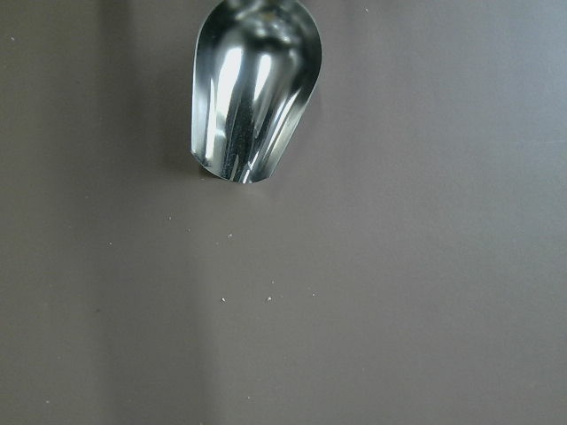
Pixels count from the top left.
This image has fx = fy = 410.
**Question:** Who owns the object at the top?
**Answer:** Can't tell from the photo.

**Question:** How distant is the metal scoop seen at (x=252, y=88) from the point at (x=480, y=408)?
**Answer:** Around 34.0 centimetres.

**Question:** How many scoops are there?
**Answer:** Just one.

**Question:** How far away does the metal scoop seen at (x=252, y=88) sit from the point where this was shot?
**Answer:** Around 32.7 centimetres.

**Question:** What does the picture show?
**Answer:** A shiny metal scoop at the top of a plain grey-brown surface dotted with a few small pale specks.

